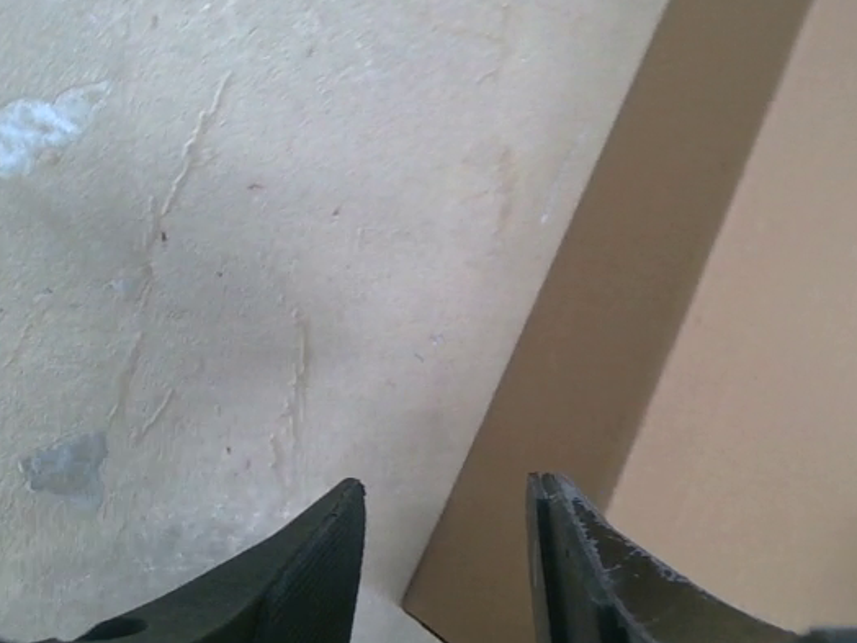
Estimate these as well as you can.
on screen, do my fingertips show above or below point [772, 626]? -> above
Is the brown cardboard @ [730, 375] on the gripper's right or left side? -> right
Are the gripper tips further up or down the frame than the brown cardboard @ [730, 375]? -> down
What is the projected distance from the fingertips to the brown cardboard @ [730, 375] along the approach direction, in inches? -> about 1.8 inches
